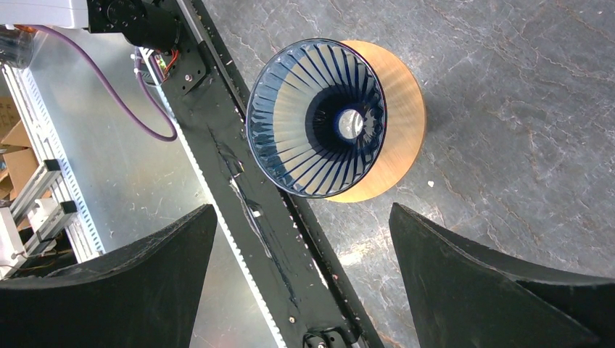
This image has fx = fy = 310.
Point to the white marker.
not in frame
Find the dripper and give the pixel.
(290, 138)
